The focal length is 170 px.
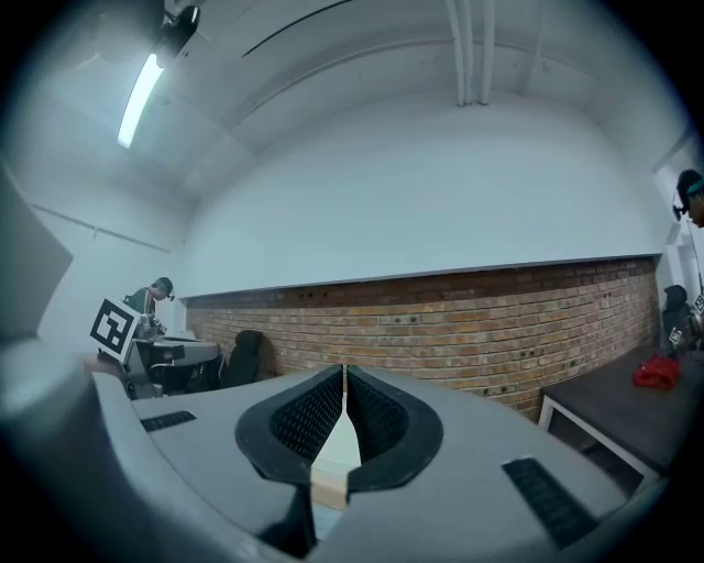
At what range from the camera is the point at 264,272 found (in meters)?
1.110

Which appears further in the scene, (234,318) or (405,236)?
(234,318)

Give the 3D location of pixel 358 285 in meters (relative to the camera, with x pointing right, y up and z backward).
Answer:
(0.053, -0.022, -1.003)

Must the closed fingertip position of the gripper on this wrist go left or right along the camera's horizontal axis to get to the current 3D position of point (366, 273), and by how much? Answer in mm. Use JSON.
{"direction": "right", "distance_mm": 96}

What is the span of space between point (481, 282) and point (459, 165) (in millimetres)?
689

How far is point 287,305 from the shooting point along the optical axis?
3.841 ft

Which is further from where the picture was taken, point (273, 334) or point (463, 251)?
point (273, 334)

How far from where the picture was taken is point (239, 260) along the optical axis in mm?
1255

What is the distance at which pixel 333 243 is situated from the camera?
944 millimetres

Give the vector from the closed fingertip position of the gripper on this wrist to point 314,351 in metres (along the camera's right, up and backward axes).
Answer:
(-0.224, -0.404, -0.926)

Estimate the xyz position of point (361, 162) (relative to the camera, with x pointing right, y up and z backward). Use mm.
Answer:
(82, 816, -989)

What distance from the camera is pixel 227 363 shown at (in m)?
1.333

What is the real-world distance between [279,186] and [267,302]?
3.215 feet

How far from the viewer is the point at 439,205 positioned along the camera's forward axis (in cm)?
76.6

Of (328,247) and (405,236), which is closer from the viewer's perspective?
(405,236)

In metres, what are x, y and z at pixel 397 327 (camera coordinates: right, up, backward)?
(0.266, -0.250, -0.879)

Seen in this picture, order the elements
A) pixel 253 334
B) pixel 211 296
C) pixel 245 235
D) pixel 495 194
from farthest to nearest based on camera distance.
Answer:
pixel 211 296
pixel 245 235
pixel 253 334
pixel 495 194

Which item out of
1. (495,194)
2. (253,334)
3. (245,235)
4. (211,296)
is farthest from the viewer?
(211,296)

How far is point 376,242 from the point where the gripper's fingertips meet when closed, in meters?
0.805

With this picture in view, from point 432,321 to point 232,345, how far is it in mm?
1685

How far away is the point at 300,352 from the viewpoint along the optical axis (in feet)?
3.499

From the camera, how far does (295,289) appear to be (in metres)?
1.167

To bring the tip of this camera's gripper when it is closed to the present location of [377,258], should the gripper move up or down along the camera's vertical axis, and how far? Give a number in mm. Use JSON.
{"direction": "up", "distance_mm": 170}

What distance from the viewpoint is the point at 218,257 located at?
1407mm

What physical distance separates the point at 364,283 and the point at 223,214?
1.763 m

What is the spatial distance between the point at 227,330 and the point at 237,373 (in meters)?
0.566

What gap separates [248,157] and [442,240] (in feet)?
7.585
